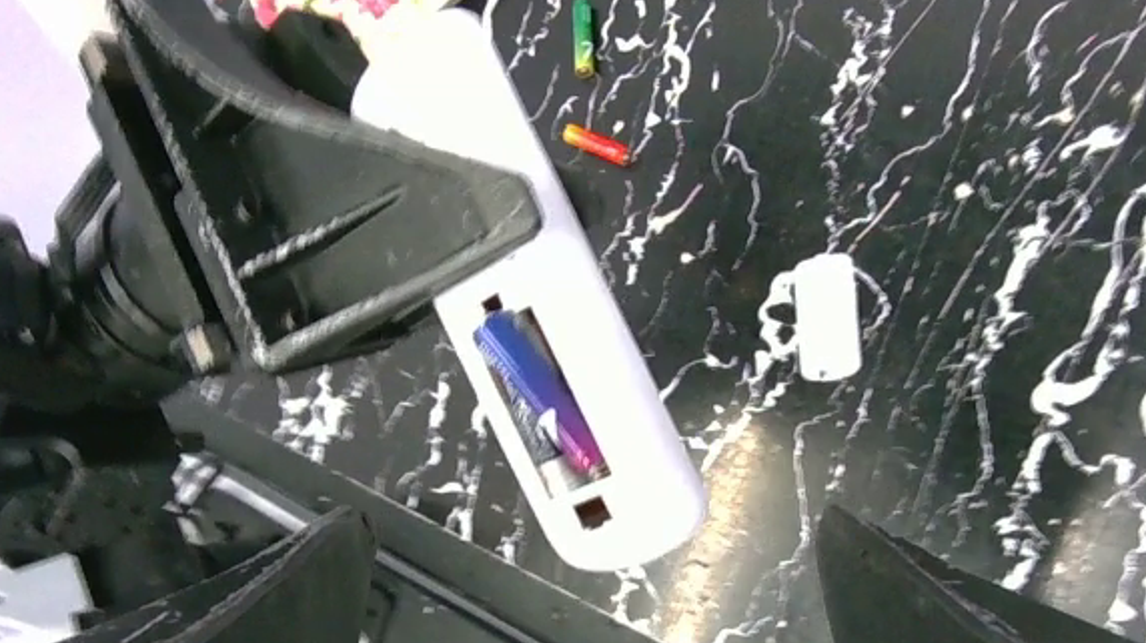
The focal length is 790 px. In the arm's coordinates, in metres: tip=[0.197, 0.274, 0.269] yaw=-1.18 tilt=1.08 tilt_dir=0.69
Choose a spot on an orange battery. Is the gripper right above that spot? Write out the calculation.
Orange battery: pixel (596, 145)
Where the gripper would land: (691, 530)
Error right in the picture ≈ -0.131 m
Error up in the picture ≈ 0.214 m
Picture right, in the arm's axes = (cos(yaw), sin(yaw)) = (cos(-1.18), sin(-1.18)) = (0.381, -0.925)
Picture up, in the arm's axes = (-sin(yaw), cos(yaw)) = (0.925, 0.381)
Move = error right × picture right + error up × picture up = -0.131 × (0.381, -0.925) + 0.214 × (0.925, 0.381) = (0.148, 0.203) m
New position = tip + move = (0.197, 0.274) + (0.148, 0.203) = (0.345, 0.477) m
Distance to move = √(0.148² + 0.203²) = 0.251 m
Lined up (within 0.02 m)? 0.251 ≥ 0.02, so no
